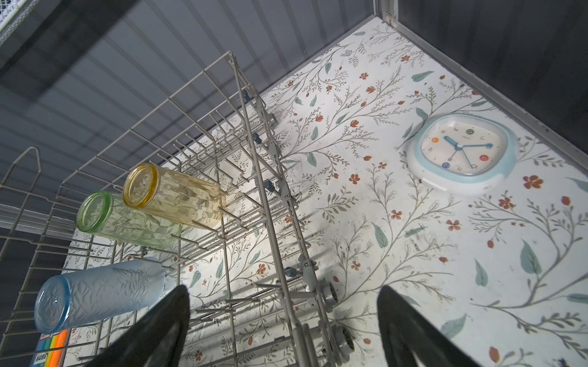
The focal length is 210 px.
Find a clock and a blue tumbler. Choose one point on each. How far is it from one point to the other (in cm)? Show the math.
Clock: at (462, 149), depth ≈ 25.6 cm
Blue tumbler: at (80, 297), depth ≈ 27.6 cm
Gap in the image plane ≈ 52.8 cm
Depth gap = 27.6 - 25.6 = 2.0 cm
Straight-line distance = sqrt(gap in the image plane^2 + depth gap^2) = sqrt(52.8^2 + 2.0^2) = 52.8 cm
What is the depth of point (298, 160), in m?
0.405
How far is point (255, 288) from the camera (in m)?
0.339
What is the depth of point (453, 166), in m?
0.253
